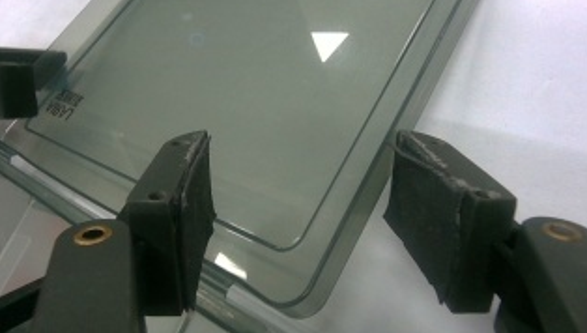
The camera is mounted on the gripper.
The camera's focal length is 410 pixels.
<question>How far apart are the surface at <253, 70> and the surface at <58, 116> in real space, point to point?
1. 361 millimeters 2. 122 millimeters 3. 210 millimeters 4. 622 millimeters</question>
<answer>2. 122 millimeters</answer>
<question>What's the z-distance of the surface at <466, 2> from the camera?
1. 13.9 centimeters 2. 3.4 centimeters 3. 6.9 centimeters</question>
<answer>1. 13.9 centimeters</answer>
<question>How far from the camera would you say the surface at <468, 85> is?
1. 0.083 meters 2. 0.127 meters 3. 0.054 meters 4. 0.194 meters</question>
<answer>2. 0.127 meters</answer>
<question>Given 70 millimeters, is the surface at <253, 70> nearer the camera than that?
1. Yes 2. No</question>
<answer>2. No</answer>
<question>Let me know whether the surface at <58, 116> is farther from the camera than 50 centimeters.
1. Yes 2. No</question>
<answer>2. No</answer>
